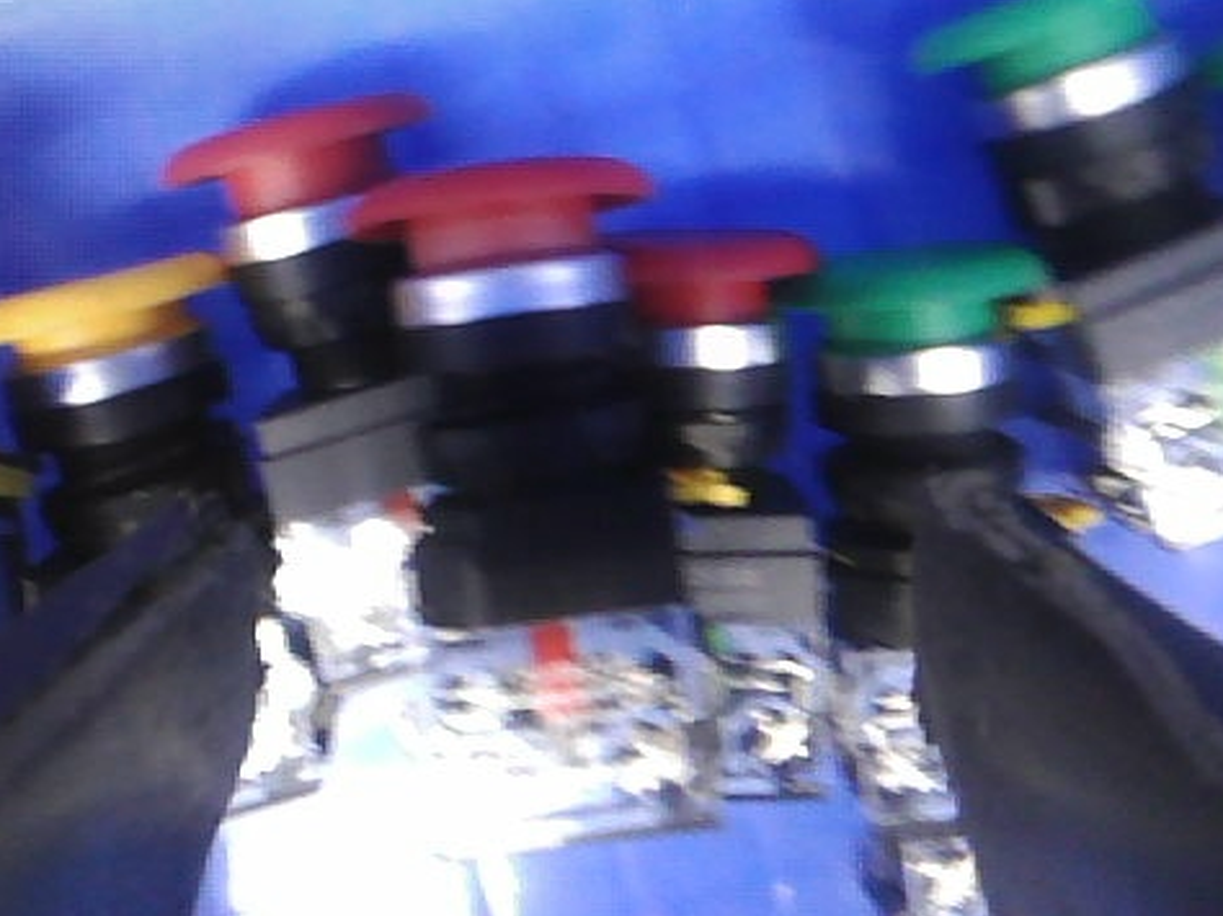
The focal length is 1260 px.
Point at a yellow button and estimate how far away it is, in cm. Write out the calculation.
Location: (101, 316)
Edges: (85, 280), (104, 355)
Size in pixels = sqrt((104 - 85)**2 + (355 - 280)**2) = 77 px
Physical size ~ 1.0 cm
Depth = focal length * physical size / size in pixels = 1260 * 1.0 / 77 = 16.4 cm
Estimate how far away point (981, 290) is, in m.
0.168
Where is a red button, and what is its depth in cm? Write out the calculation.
Location: (316, 156)
Edges: (290, 115), (311, 203)
Size in pixels = sqrt((311 - 290)**2 + (203 - 115)**2) = 90 px
Physical size ~ 1.2 cm
Depth = focal length * physical size / size in pixels = 1260 * 1.2 / 90 = 16.8 cm
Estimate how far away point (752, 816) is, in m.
0.202
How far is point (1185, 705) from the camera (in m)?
0.075
